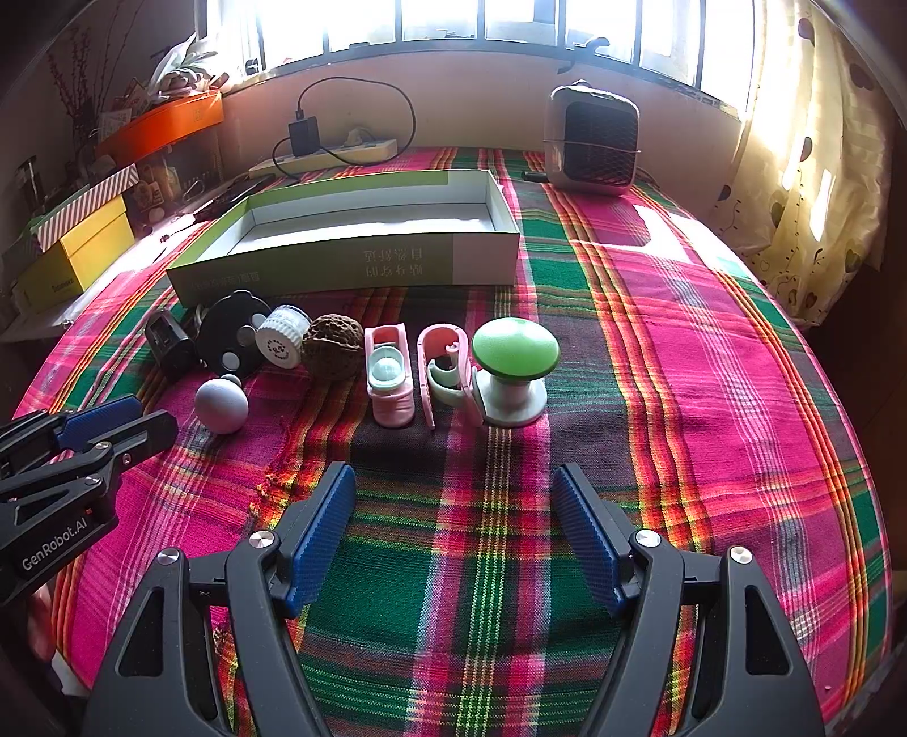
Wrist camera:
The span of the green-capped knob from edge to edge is three centimetres.
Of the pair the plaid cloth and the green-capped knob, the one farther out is the green-capped knob.
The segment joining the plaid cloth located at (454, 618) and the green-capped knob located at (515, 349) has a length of ten centimetres.
